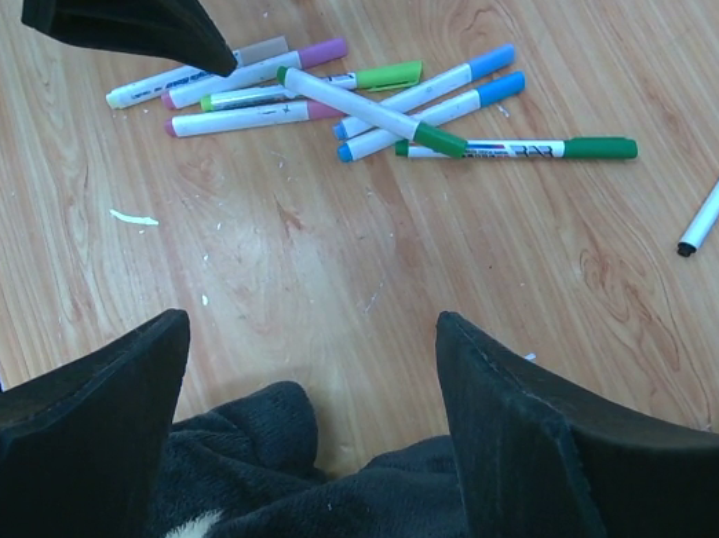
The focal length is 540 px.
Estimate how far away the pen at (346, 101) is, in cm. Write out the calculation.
Real size ≈ 12.1 cm
Edges: (278, 73), (463, 151)
Apparent size = √((463 − 278)² + (151 − 73)²) = 201 px
Distance = focal length × real size / apparent size = 540 × 12.1 / 201 = 32.5 cm
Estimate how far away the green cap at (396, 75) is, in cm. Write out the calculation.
Real size ≈ 4.0 cm
Edges: (358, 83), (421, 71)
Apparent size = √((421 − 358)² + (83 − 71)²) = 64 px
Distance = focal length × real size / apparent size = 540 × 4.0 / 64 = 33.8 cm
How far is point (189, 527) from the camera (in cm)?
18.3
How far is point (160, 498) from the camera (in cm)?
19.4
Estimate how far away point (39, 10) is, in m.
0.200
